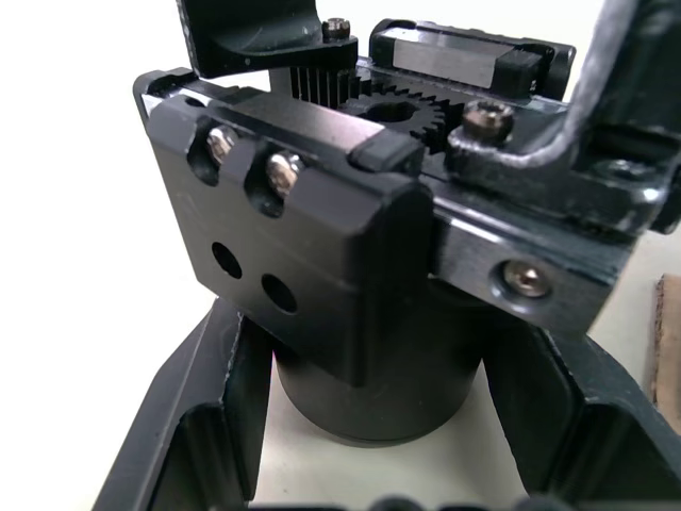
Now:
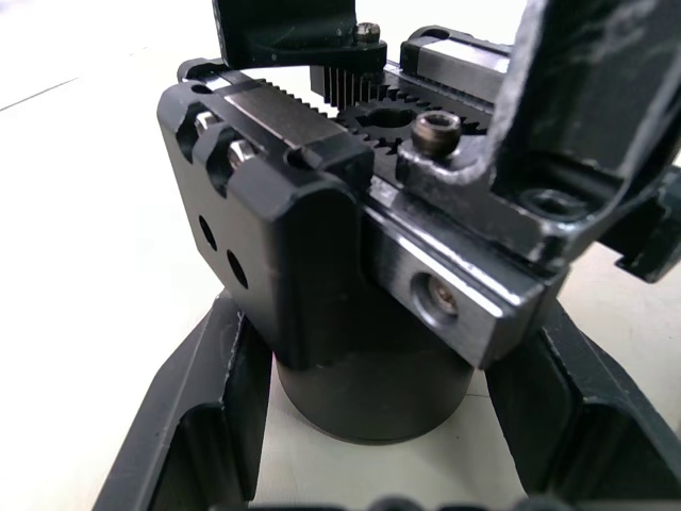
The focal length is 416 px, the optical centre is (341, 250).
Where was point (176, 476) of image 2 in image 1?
on the gripper
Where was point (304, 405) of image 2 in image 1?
on the gripper
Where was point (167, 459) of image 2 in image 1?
on the gripper
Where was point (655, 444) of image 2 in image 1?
on the gripper
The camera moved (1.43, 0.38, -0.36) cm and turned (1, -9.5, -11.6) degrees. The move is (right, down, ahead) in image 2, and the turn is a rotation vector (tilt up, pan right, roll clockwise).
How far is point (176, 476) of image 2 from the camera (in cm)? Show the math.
In image 1: it moves with the camera, so can't triangulate
Depth by eye ~ 5.5 cm
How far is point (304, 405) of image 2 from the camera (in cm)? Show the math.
In image 1: it moves with the camera, so can't triangulate
Depth by eye ~ 8.2 cm
